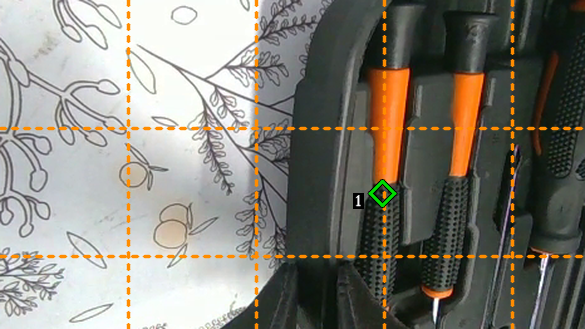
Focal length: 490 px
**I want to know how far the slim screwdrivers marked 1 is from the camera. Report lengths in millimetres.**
Around 139 mm

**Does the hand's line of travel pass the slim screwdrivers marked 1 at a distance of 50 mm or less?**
Yes

